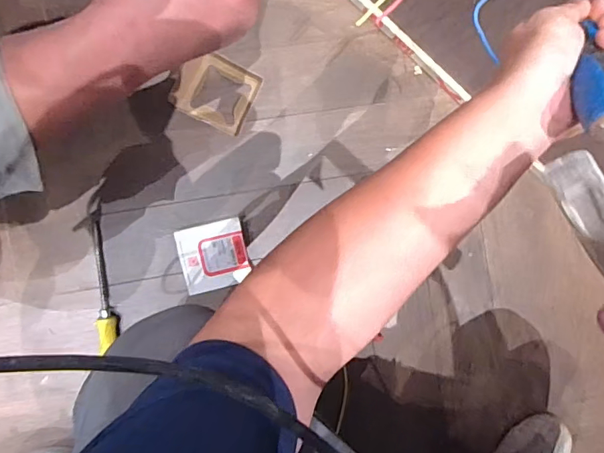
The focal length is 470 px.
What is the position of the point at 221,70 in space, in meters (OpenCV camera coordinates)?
(-0.121, -0.235, 0.701)

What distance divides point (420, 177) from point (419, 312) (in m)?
0.472

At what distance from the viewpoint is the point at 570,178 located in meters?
0.266

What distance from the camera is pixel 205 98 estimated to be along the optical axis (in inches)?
27.56

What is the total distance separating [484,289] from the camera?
2.499 feet

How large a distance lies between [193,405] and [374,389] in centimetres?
52.3

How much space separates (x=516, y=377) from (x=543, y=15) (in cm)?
62.2

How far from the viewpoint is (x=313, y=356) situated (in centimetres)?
32.9

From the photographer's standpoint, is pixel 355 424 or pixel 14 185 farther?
pixel 355 424

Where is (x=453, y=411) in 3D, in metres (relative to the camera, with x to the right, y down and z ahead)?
(0.250, 0.307, 0.771)

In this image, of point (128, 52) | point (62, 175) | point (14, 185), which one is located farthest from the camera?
point (62, 175)

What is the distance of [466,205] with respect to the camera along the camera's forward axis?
329 millimetres

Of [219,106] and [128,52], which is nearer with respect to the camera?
[128,52]

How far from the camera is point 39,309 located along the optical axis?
69.2 centimetres

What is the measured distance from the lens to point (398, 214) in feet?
1.066

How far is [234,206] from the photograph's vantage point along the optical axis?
0.725 metres

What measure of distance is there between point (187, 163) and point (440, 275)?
1.441ft

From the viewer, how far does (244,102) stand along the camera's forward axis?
0.710m

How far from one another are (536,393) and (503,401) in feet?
0.184

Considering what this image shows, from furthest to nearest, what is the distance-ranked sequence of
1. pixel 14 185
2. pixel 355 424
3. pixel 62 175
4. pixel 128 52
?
pixel 355 424 > pixel 62 175 > pixel 14 185 > pixel 128 52

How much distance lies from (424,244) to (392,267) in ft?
0.094

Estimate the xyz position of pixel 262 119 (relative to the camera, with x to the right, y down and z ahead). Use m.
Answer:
(-0.061, -0.164, 0.716)

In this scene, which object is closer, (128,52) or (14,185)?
(128,52)
